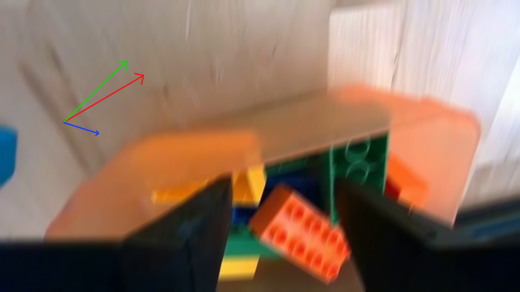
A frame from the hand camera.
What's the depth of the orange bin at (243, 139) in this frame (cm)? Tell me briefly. 11.9 centimeters or so.
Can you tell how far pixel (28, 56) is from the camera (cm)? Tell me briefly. Roughly 12.6 centimeters from the viewpoint.
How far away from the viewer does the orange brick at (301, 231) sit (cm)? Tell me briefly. Close to 15.3 centimeters.
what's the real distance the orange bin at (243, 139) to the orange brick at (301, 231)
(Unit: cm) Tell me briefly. 6.9 centimeters or so.
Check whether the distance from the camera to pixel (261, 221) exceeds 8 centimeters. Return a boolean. true
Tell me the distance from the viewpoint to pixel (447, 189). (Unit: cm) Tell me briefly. About 14.0 centimeters.
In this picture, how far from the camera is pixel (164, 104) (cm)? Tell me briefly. Depth: 15.0 centimeters.
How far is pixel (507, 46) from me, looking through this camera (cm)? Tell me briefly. Close to 17.8 centimeters.
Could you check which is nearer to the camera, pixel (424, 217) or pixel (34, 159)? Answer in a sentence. That's pixel (424, 217).
